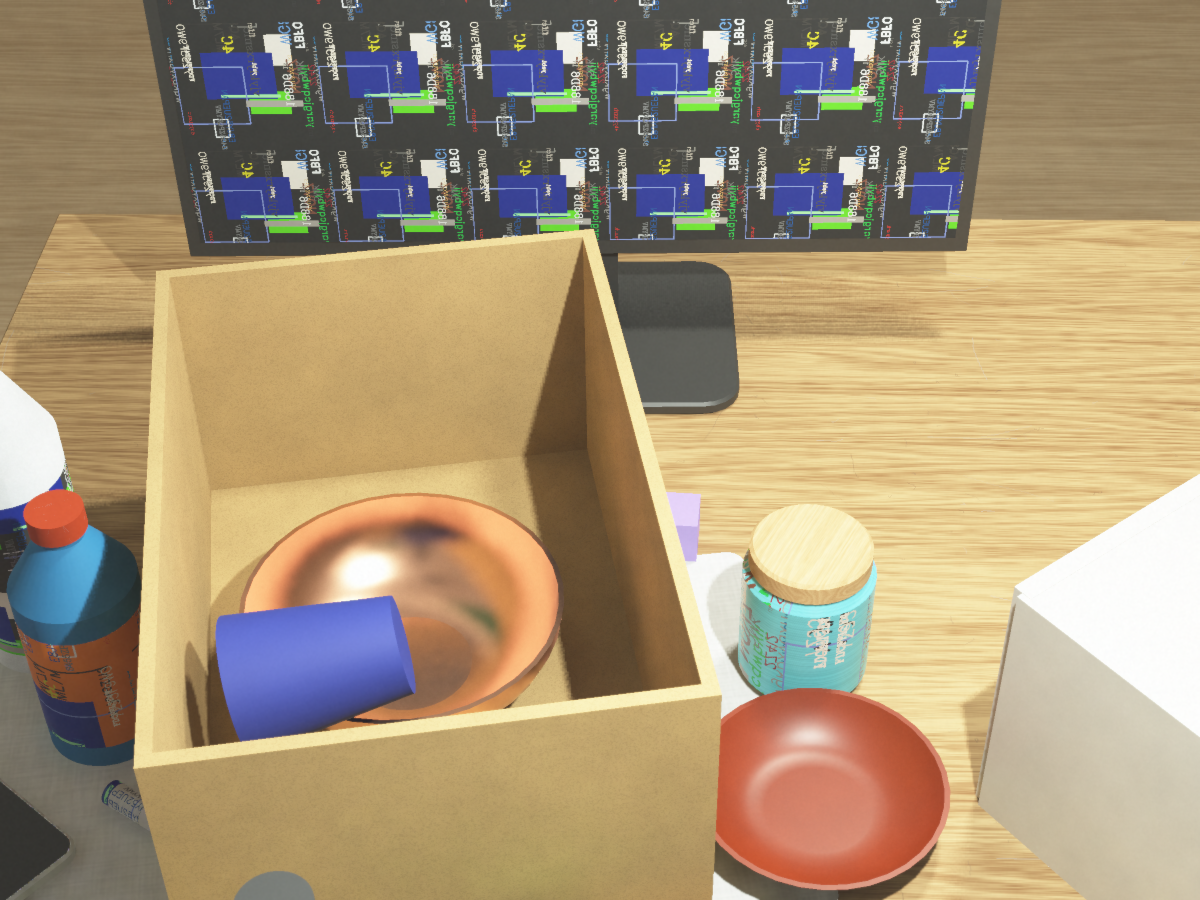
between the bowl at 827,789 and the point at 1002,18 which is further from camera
the point at 1002,18
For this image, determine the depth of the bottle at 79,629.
956 millimetres
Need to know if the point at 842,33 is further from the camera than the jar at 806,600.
yes
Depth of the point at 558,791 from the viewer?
858 millimetres
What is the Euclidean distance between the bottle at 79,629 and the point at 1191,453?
712 millimetres
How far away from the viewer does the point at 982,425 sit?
1241 millimetres
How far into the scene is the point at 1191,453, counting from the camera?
1217 millimetres
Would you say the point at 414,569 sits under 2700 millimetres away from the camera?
yes
